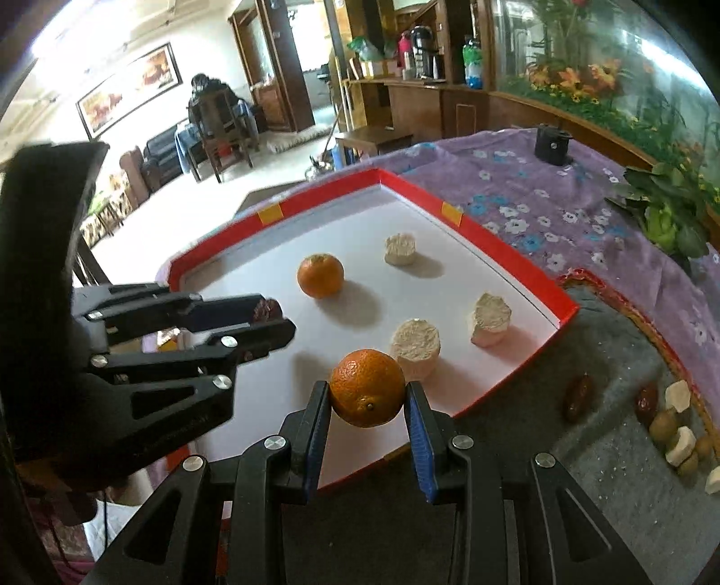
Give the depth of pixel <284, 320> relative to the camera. 152 millimeters from the camera.
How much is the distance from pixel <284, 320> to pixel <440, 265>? Somewhere around 127 millimeters.
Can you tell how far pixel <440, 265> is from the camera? Pixel <440, 265> sits about 209 millimeters away.
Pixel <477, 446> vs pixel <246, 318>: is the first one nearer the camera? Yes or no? Yes.
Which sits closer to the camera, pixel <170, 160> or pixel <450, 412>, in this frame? Pixel <450, 412>.
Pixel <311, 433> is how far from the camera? Depth: 84 millimeters.
